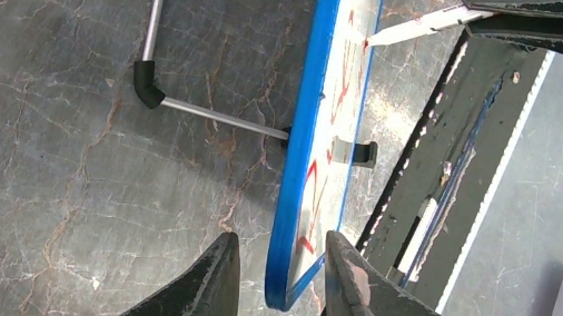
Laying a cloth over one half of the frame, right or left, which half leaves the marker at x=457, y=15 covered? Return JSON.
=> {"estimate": "right"}
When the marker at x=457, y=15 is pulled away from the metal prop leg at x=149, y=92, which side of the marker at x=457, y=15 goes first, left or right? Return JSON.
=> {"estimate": "right"}
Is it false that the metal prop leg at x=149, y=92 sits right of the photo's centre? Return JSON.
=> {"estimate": "yes"}
